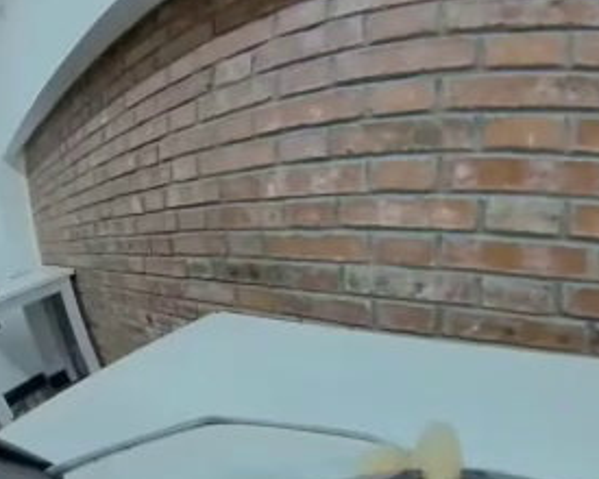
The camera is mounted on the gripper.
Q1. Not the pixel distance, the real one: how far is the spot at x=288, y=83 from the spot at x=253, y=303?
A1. About 0.441 metres

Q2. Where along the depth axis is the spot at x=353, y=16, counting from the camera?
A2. About 0.504 metres

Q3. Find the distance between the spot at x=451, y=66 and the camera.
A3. About 0.416 metres

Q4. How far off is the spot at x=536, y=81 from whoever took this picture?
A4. About 0.344 metres

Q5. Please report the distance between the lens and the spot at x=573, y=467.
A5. About 0.142 metres

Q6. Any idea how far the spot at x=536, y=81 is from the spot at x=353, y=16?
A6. About 0.306 metres

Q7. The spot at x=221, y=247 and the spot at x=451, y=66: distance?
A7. About 0.583 metres

